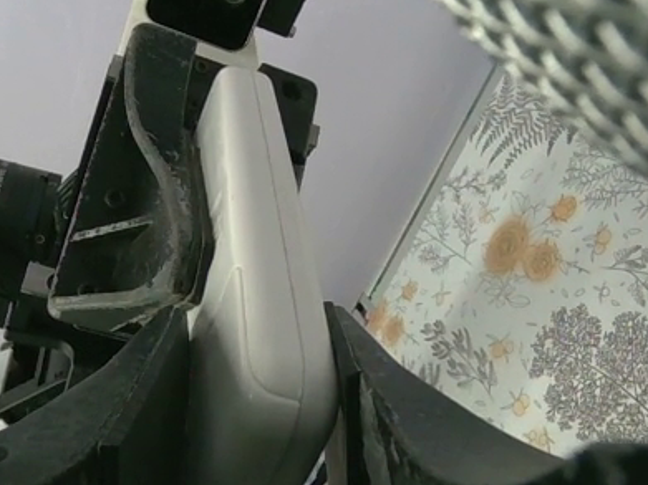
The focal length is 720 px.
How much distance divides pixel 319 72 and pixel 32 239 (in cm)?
44.0

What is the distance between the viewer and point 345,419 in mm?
88

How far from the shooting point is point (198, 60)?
0.242 metres

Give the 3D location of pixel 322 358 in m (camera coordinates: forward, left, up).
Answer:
(0.112, 0.001, -0.018)

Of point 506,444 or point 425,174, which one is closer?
point 506,444

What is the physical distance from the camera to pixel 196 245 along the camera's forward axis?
0.490 ft

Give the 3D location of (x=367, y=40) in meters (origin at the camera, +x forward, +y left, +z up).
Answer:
(0.677, -0.039, 0.190)

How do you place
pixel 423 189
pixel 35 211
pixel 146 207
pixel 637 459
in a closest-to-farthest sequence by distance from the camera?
pixel 637 459 → pixel 146 207 → pixel 35 211 → pixel 423 189

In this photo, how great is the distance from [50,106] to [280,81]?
17.55 inches

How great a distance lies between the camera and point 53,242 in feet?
0.944

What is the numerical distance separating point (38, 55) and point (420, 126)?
0.369m

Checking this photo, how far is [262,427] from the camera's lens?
10.5cm

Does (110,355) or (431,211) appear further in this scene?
(431,211)

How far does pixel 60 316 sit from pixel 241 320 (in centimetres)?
10.8

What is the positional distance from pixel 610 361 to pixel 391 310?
0.810 feet

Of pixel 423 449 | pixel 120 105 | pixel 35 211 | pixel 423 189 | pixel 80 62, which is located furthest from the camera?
pixel 423 189

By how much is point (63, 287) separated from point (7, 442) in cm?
13.5

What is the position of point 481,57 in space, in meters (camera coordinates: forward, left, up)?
(0.714, -0.152, 0.182)

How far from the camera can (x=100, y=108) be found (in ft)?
0.770

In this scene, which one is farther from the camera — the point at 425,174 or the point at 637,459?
the point at 425,174

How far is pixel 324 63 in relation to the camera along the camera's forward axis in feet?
2.216

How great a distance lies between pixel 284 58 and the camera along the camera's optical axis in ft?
2.175

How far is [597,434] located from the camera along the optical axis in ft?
1.363
